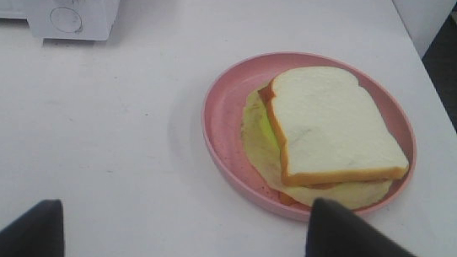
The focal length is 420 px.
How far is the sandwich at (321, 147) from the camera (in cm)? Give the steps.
Actual size ≈ 14.8 cm
Edge pixels: (279, 74), (356, 208)
Apparent size = √((356 - 279)² + (208 - 74)²) = 155 px
Distance = focal length · actual size / apparent size = 420 · 14.8 / 155 = 40.1 cm
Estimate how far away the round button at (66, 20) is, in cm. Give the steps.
Actual size ≈ 3.5 cm
Edge pixels: (51, 20), (81, 20)
Apparent size = 81 - 51 = 30 px
Distance = focal length · actual size / apparent size = 420 · 3.5 / 30 = 49.0 cm
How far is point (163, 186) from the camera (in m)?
0.403
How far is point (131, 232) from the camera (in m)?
0.373
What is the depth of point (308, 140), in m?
0.380
